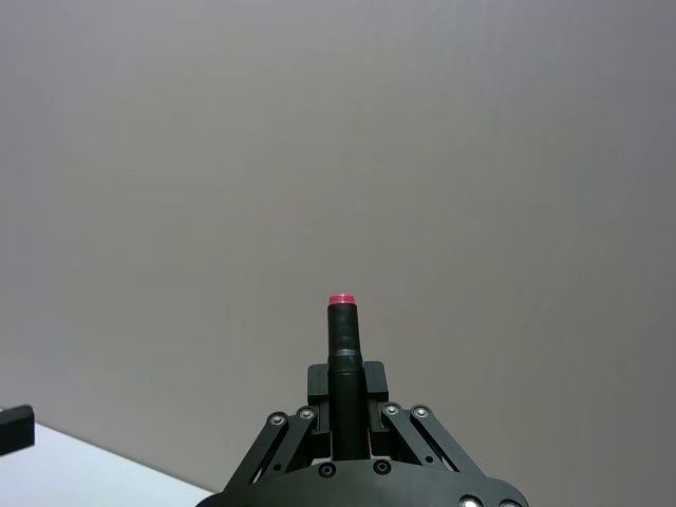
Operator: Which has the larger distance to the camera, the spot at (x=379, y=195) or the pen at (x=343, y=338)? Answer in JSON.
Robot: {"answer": "spot at (x=379, y=195)"}
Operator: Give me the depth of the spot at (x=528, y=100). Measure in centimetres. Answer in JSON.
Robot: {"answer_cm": 28.0}
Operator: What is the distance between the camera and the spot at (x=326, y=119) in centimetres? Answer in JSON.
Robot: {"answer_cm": 32.3}
